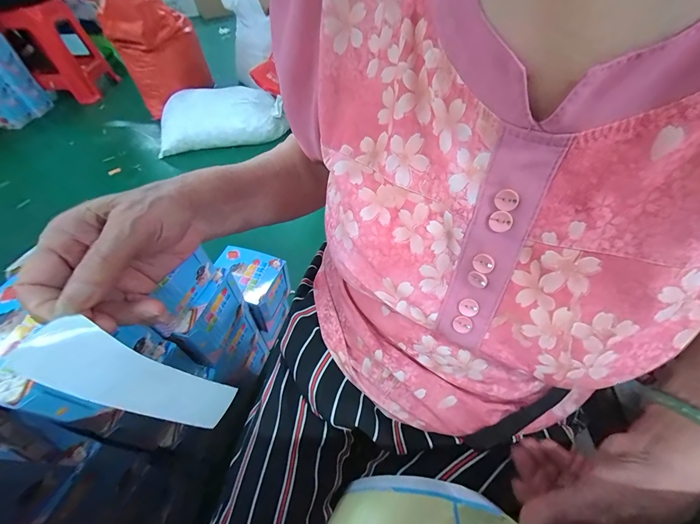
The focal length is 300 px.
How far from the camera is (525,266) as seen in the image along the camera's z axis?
7.24 inches

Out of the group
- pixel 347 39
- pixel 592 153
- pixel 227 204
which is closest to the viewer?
pixel 592 153

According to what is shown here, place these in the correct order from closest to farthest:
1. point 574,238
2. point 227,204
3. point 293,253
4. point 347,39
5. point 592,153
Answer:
1. point 592,153
2. point 574,238
3. point 347,39
4. point 227,204
5. point 293,253

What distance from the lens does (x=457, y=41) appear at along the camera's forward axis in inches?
6.19

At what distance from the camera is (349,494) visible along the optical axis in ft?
1.00

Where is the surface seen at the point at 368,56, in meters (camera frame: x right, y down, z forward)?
(0.012, -0.136, 0.200)

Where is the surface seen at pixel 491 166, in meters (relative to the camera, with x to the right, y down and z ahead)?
(0.081, -0.055, 0.174)

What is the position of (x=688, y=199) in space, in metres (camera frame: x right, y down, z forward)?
(0.159, -0.029, 0.143)

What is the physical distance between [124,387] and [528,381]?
282 millimetres

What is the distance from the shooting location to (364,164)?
0.22 metres

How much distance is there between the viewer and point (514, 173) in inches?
6.69

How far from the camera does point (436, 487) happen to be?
0.27 meters

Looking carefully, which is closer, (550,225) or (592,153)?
(592,153)

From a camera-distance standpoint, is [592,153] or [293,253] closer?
[592,153]

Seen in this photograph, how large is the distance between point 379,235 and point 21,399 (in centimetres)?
41.7

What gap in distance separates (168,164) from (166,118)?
21.6 centimetres

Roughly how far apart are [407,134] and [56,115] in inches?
93.45

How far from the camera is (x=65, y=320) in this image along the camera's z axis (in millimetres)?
164

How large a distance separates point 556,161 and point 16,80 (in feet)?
8.90

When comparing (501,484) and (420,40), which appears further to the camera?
(501,484)

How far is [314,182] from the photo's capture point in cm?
35.3

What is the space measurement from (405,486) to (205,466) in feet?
1.85

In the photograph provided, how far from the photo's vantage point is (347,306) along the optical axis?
291mm
